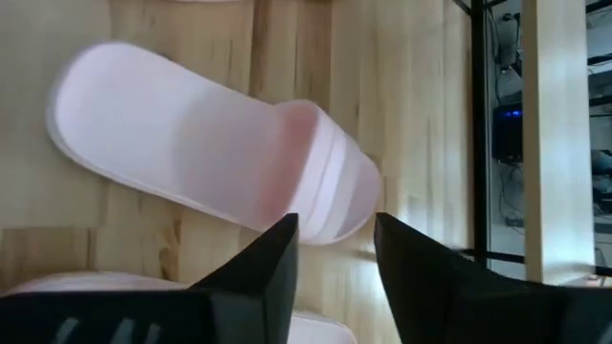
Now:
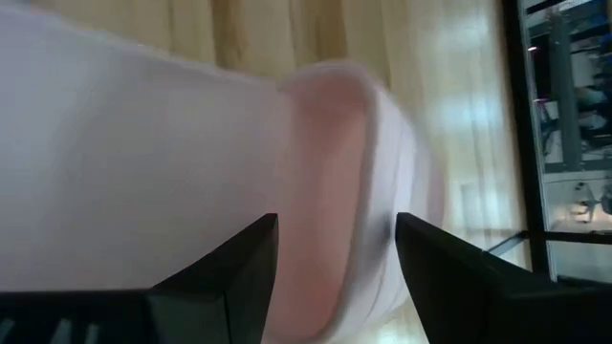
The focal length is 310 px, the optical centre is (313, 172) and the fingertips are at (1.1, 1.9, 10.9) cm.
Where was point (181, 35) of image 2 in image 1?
[233, 75]
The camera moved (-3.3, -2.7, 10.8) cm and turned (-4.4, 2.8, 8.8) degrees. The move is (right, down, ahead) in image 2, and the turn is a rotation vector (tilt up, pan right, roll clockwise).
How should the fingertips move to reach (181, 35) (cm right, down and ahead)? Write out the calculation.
In image 1: (233, 75)
Lens distortion: small
Corrected for the turn = (233, 75) rotated by (4.4, -2.8, -8.8) degrees = (198, 62)
Shift in y = 62 - 35 = 27 px
Pixels from centre = 62 - 172 = -110 px
Depth = (focal length * move down - pixels from centre * move ahead) / shift = (310 * (-2.7) - (-110) * 10.8) / 27 = (-837 - (-1188)) / 27 = 351 / 27 = 13.0 cm
Right of the camera = (x - centre x) * depth / focal length = (181 - 313) * 13.0 / 310 = -5.5 cm
Down from the camera = (y - centre y) * depth / focal length = (35 - 172) * 13.0 / 310 = -5.7 cm
From the fingertips = (right, down, depth) - fingertips = (-5.5, -5.7, 13.0) - (1.1, 1.9, 10.9) = (-6.6, -7.6, 2.1) cm
If I closed now, would that point be between the fingertips? no
